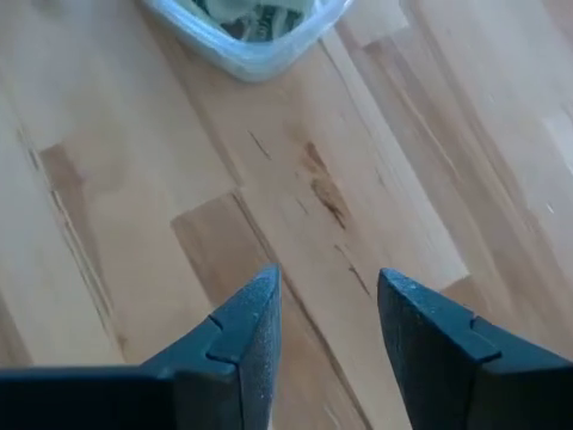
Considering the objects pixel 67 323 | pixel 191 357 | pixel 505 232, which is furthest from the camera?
pixel 505 232

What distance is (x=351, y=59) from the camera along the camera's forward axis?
8.81 inches

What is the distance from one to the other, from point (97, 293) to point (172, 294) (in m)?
0.04

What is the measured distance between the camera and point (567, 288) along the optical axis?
215mm

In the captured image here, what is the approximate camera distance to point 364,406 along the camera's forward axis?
0.650 ft

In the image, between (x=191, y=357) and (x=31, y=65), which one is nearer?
(x=191, y=357)

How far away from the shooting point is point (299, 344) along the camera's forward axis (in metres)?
0.20

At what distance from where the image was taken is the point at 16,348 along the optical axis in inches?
7.49

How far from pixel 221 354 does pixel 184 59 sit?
0.19 m

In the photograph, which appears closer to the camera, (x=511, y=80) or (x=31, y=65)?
(x=31, y=65)

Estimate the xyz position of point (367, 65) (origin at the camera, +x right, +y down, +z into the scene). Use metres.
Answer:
(0.047, -0.087, 0.224)

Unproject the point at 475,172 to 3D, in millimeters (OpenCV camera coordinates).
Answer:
(109, -24, 220)

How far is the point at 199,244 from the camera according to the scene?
203 mm

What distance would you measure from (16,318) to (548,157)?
0.30 metres

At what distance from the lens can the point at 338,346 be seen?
0.20m

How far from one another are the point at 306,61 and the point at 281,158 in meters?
0.06

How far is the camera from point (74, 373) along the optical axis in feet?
0.12
